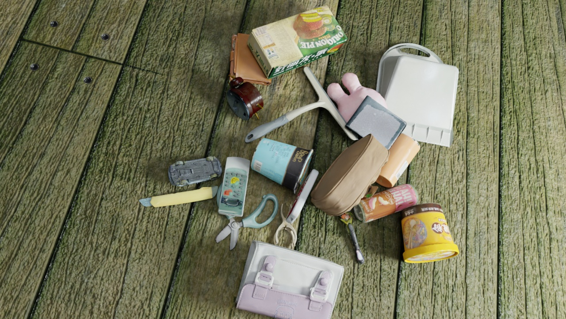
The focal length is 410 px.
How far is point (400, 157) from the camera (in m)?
0.951
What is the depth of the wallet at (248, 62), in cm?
103.8
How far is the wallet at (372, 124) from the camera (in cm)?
97.5
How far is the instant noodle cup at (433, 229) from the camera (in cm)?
92.8
